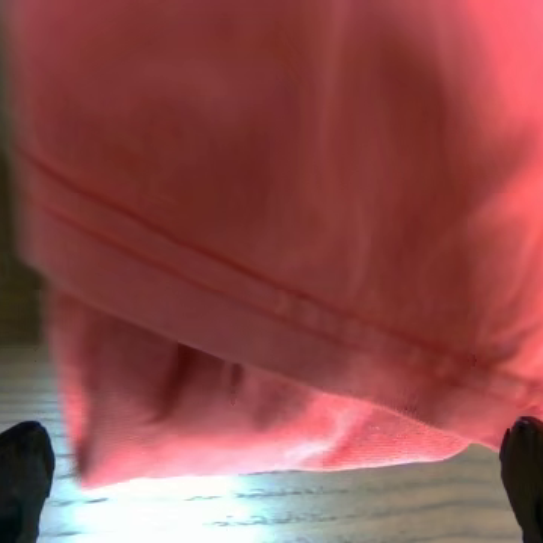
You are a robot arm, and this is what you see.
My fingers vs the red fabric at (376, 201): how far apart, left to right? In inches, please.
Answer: Right: 1.1 inches.
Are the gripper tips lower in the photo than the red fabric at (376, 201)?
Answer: Yes.
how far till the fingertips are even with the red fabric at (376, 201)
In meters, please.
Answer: About 0.058 meters.
